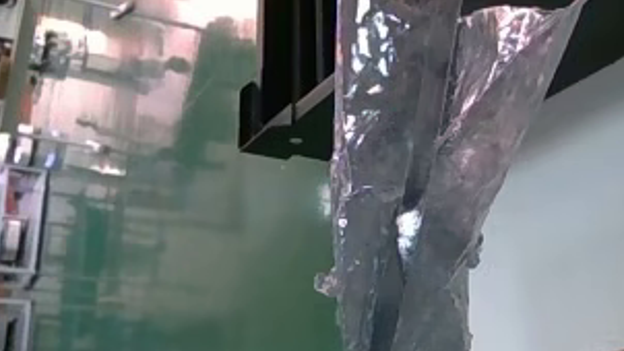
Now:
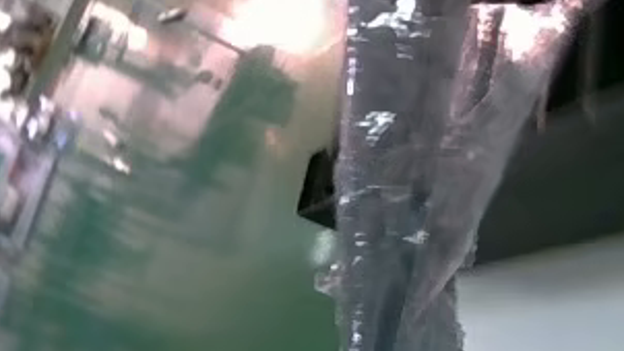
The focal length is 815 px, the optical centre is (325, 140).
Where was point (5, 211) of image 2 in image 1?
[9, 242]
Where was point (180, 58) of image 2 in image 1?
[145, 52]
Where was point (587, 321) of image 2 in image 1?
[536, 180]
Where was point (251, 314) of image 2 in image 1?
[265, 279]
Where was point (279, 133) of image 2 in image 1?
hidden
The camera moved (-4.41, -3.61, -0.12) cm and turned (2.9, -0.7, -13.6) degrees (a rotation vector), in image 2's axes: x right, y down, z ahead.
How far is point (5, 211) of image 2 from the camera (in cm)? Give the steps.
Match in image 1: (9, 242)
Lens distortion: small
With the camera's turn undone = (9, 242) rotated by (-2.9, 0.7, 13.6) degrees = (-1, 207)
Shift in x = -1 - 5 = -6 px, too small to triangulate
Estimated depth: about 636.5 cm
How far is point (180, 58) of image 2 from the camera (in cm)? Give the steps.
Match in image 1: (145, 52)
Lens distortion: small
With the camera's turn undone = (145, 52) rotated by (-2.9, 0.7, 13.6) degrees = (177, 55)
Shift in x = 177 - 180 = -3 px, too small to triangulate
Estimated depth: about 489.4 cm
